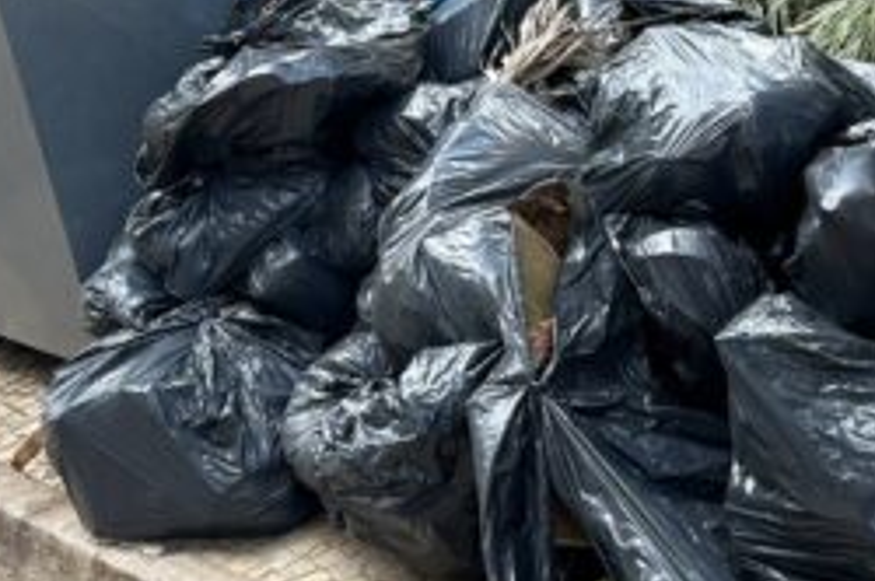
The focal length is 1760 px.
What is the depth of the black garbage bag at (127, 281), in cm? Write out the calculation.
Edges: (116, 239), (166, 313)
Real size ~ 19.8 cm
Size in the image = sqrt((166 - 116)**2 + (313 - 239)**2) = 89 px
Distance = focal length * real size / size in the image = 1760 * 19.8 / 89 = 391.6 cm
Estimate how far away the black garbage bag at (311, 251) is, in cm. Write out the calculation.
Edges: (358, 163), (289, 322)
Real size ~ 37.6 cm
Size in the image = sqrt((358 - 289)**2 + (322 - 163)**2) = 173 px
Distance = focal length * real size / size in the image = 1760 * 37.6 / 173 = 382.5 cm
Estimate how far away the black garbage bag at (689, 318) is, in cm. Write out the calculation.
Edges: (644, 219), (717, 405)
Real size ~ 32.5 cm
Size in the image = sqrt((717 - 644)**2 + (405 - 219)**2) = 200 px
Distance = focal length * real size / size in the image = 1760 * 32.5 / 200 = 286.0 cm
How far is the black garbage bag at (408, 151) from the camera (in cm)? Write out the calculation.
Edges: (370, 189), (477, 82)
Real size ~ 32.8 cm
Size in the image = sqrt((477 - 370)**2 + (189 - 82)**2) = 151 px
Distance = focal length * real size / size in the image = 1760 * 32.8 / 151 = 382.3 cm
